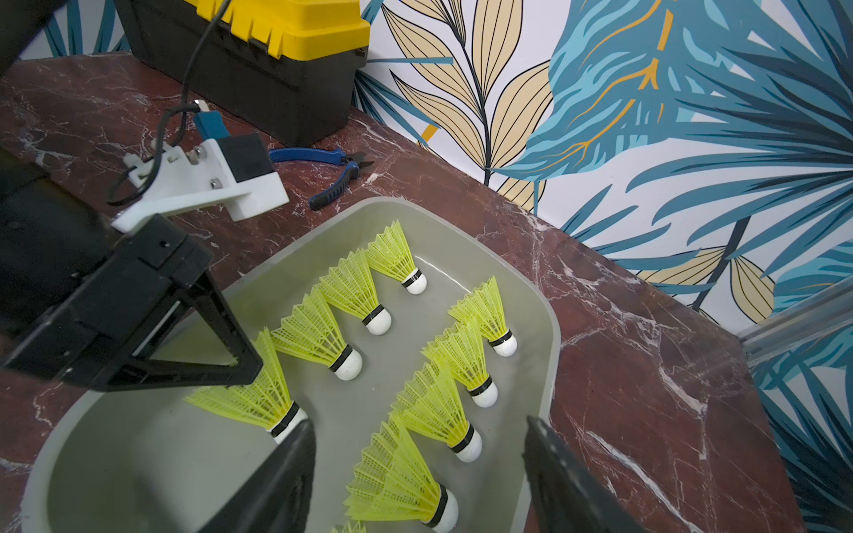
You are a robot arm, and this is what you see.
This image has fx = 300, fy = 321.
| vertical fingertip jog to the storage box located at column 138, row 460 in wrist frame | down: 111 mm |
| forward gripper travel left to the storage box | 59 mm |
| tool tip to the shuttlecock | 172 mm |
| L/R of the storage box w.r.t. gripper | left |
